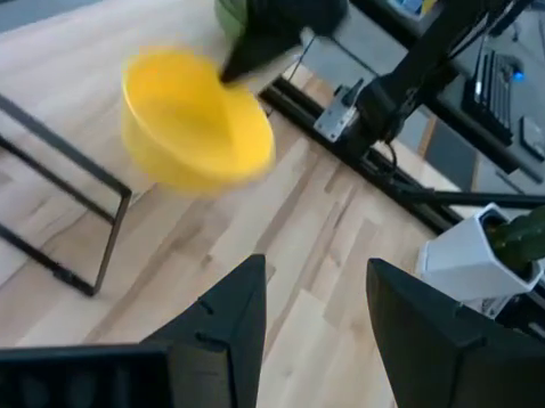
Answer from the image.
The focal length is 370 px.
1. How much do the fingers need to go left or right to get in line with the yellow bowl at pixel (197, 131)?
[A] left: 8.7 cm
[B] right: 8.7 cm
A
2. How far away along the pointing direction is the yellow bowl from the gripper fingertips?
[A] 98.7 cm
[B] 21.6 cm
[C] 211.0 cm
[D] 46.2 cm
B
